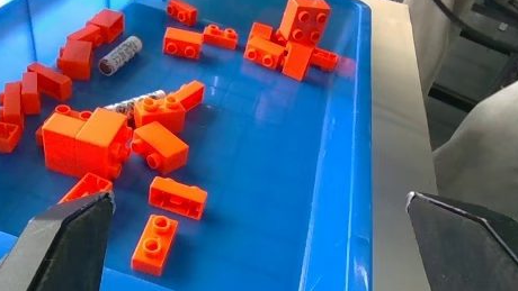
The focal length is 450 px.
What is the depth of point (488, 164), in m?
0.660
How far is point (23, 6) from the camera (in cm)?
28.1
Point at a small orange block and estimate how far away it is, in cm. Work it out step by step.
Location: (149, 260)
Opposite edges: (139, 239), (169, 250)
Size in the image = √((169 − 139)² + (250 − 239)²) = 32 px
Actual size ≈ 1.5 cm
Depth = focal length × actual size / size in the image = 450 × 1.5 / 32 = 21.1 cm
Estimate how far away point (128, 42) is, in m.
0.347
